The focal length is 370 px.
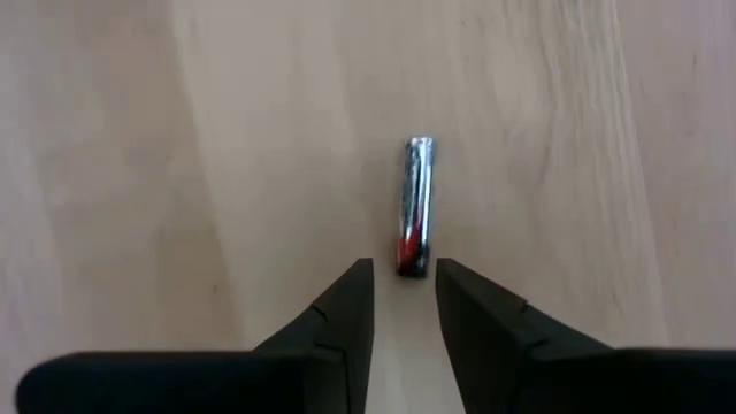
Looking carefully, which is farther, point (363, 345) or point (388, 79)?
point (388, 79)

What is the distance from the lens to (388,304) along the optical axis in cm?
11.3

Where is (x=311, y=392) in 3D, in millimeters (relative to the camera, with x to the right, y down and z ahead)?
(-6, 19, 39)

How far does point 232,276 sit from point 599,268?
0.113 metres

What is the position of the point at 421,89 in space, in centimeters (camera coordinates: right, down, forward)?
(1.5, -3.6, 11.2)

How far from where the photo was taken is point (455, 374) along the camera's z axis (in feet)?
0.290

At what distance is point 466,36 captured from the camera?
113mm

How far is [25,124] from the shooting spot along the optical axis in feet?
0.347

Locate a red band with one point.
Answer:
[409,248]

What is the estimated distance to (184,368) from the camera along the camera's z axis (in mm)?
35

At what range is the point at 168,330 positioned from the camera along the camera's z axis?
0.110 meters

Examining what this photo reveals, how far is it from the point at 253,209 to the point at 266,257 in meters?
0.014

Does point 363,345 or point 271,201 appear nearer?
point 363,345

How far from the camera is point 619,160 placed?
0.117 meters

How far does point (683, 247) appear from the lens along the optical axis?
119 mm

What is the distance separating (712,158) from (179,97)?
0.166 m

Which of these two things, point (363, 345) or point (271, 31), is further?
point (271, 31)

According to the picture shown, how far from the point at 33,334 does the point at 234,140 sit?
0.264ft
